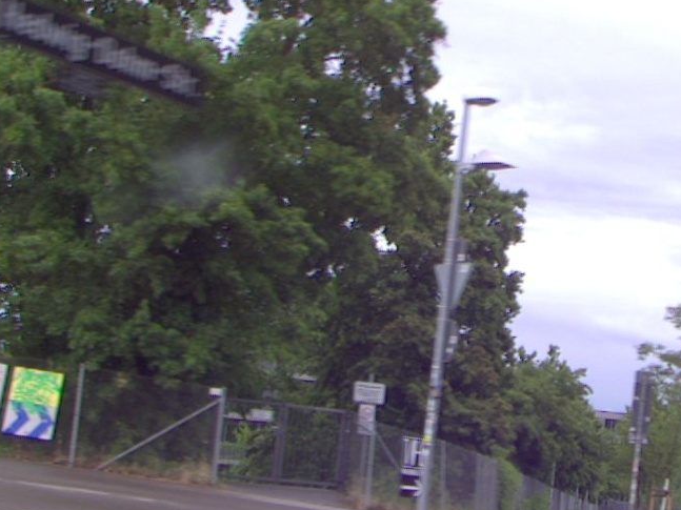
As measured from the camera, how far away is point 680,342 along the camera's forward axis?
2076 cm

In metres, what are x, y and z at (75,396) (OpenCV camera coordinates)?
(-4.10, 2.18, 17.04)

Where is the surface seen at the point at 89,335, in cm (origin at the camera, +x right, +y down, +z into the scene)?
(-380, 126, 1688)

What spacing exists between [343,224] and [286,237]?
3016 millimetres

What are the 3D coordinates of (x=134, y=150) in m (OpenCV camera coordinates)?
(-2.96, -1.42, 16.45)

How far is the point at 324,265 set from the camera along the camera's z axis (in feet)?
67.9

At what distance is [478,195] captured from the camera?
3535cm

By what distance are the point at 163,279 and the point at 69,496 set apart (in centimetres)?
494

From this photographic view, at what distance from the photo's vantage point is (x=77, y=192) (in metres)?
18.4

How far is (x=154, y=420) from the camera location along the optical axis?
17.9 m

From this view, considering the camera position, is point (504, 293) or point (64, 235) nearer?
point (64, 235)

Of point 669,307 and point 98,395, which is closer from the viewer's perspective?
point 98,395

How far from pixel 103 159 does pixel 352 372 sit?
595 inches

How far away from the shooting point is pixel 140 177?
1646cm

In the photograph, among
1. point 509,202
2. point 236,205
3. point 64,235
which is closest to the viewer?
point 236,205

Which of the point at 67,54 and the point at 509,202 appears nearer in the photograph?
the point at 67,54

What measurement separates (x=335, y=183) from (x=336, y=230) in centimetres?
211

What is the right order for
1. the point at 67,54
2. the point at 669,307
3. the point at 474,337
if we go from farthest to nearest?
1. the point at 474,337
2. the point at 669,307
3. the point at 67,54

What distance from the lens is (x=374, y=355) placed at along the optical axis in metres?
30.6

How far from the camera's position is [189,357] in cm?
1707

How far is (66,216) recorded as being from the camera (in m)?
18.6

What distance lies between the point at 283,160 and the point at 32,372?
5.17 m

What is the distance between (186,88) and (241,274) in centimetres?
1304
